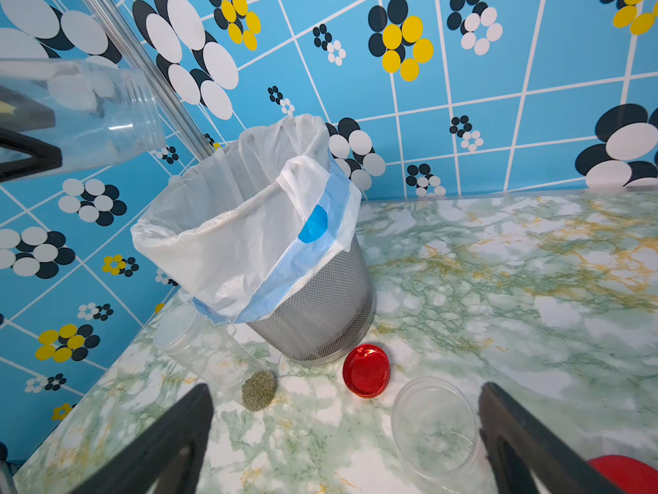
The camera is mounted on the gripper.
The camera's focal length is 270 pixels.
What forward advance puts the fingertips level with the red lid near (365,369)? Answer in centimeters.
Roughly 20.2cm ahead of the tips.
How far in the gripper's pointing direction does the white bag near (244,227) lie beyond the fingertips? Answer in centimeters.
That'd be 15.5cm.
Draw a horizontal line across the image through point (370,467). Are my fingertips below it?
No.
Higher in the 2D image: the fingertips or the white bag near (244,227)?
The white bag near (244,227) is higher in the 2D image.
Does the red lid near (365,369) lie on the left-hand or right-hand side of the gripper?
Looks like right.
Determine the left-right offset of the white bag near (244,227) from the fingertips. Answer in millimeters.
Close to 83mm left.
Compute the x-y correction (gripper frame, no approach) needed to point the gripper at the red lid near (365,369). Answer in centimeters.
It's 3.5cm right and 22.6cm down.
